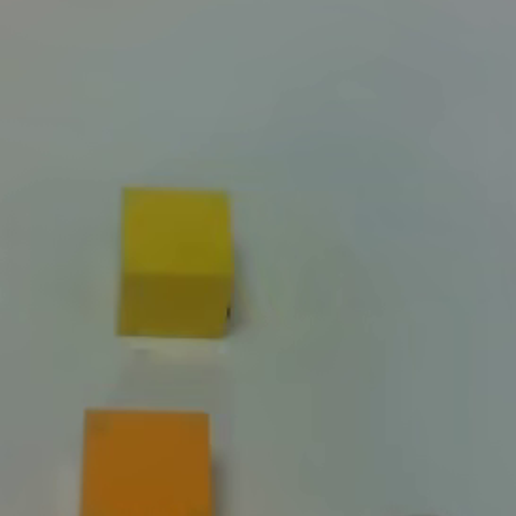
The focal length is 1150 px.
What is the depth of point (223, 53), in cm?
53.8
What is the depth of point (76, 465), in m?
0.392
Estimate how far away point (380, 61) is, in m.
0.553
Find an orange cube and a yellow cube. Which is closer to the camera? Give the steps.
Orange cube: pixel (144, 488), depth ≈ 35.2 cm
Yellow cube: pixel (174, 261), depth ≈ 40.4 cm
Comparison: 35.2 < 40.4
Answer: orange cube
